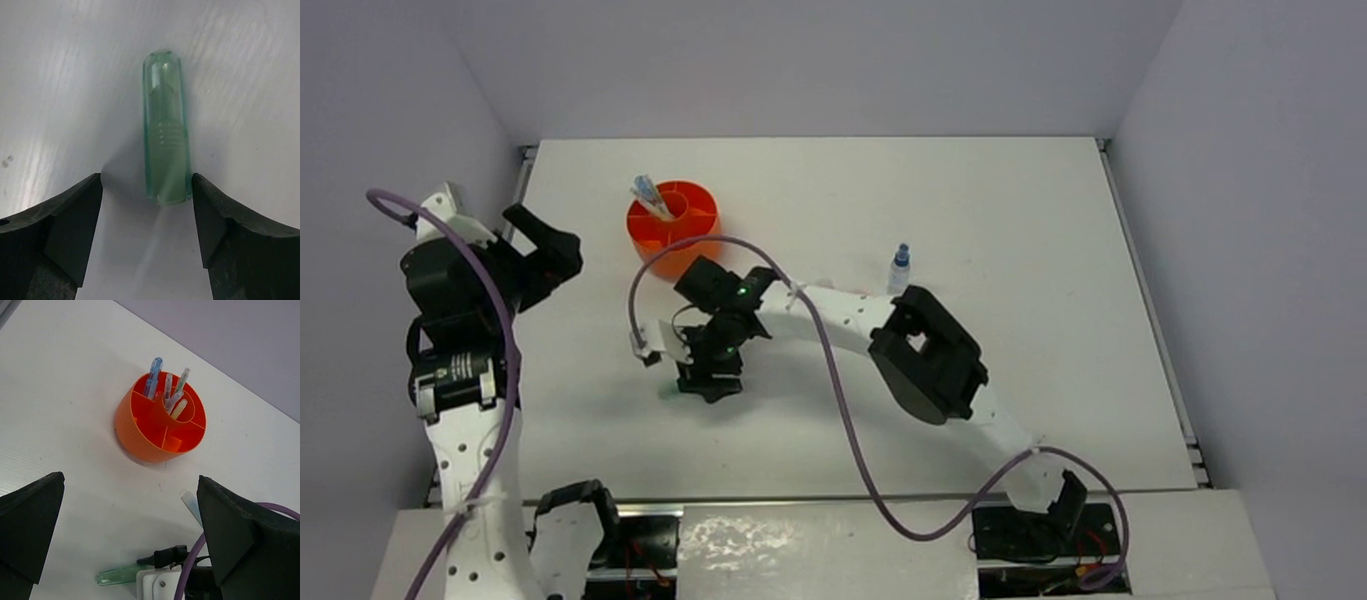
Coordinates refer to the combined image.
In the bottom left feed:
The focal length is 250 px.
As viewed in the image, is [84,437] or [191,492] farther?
[191,492]

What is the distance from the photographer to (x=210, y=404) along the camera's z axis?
60.5 centimetres

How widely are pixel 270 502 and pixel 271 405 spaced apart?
0.288 m

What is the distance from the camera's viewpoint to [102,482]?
1.380 feet

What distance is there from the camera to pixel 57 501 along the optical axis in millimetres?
138

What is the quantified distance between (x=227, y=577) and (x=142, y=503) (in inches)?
13.89

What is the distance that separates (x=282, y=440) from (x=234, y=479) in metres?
0.241

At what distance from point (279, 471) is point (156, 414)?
17.16 inches

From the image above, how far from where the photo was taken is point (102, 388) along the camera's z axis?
0.473 m

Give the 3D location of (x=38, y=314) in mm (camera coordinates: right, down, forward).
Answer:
(-211, -256, 452)

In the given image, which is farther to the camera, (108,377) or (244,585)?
(108,377)

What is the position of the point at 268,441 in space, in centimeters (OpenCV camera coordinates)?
(32.0, -2.4, 67.4)

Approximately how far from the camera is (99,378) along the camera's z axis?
0.476m

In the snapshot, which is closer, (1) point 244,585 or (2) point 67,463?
(1) point 244,585

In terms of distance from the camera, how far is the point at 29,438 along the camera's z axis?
383 millimetres

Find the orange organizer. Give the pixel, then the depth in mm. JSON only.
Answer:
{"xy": [132, 434], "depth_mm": 393}

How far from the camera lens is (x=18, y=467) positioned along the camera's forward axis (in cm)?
36.4

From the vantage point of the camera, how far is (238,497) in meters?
0.107
